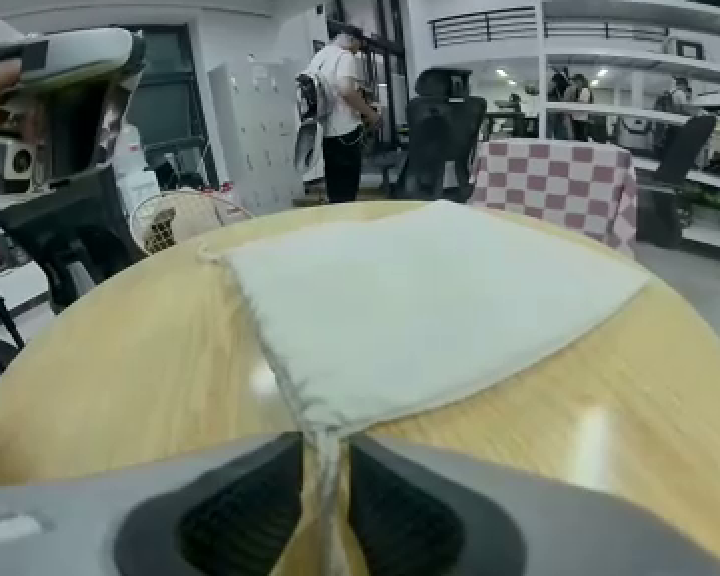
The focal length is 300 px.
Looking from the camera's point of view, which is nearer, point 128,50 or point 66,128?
point 128,50

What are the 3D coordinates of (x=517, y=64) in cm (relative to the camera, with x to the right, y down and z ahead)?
(391.7, -528.6, 595.1)

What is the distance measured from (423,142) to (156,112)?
10.491 feet

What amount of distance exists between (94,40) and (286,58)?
172.57 inches

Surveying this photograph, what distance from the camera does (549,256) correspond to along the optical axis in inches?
10.51

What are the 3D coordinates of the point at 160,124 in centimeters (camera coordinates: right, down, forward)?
(-231.5, -196.4, 284.3)

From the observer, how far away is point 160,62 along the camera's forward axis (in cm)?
258.7

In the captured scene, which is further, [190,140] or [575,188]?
[190,140]

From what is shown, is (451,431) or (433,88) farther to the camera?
(433,88)

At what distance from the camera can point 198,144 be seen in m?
3.303

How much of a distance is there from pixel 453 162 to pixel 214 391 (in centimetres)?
184.1

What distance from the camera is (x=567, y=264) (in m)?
0.251

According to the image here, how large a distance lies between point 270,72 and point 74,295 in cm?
348.5

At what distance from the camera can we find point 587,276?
231 mm

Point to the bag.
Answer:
(423, 303)

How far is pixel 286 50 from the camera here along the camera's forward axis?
11.806 feet

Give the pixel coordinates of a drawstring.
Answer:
(326, 515)

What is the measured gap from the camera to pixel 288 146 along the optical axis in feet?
11.962

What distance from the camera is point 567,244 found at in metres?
0.289
